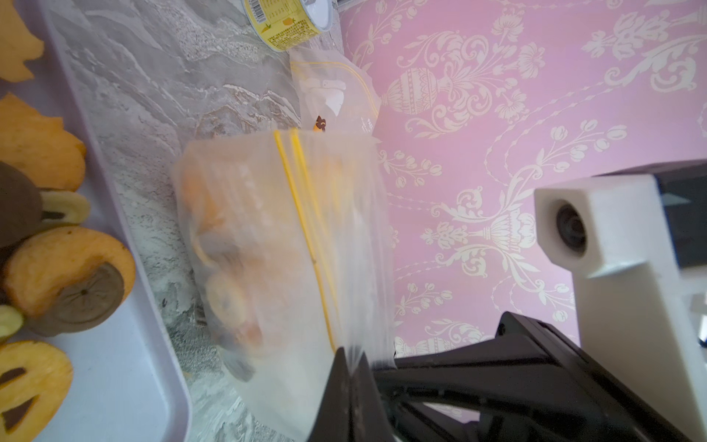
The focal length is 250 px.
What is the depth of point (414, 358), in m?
0.114
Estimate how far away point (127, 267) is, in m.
0.130
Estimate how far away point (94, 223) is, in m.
0.131
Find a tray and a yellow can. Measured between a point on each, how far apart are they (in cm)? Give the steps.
Tray: at (126, 401), depth ≈ 14.0 cm
Yellow can: at (285, 22), depth ≈ 24.3 cm
Offset in the image plane ≈ 28.4 cm
Depth offset = 24.3 - 14.0 = 10.3 cm
Total distance = √(offset in the image plane² + depth offset²) = √(28.4² + 10.3²) = 30.2 cm
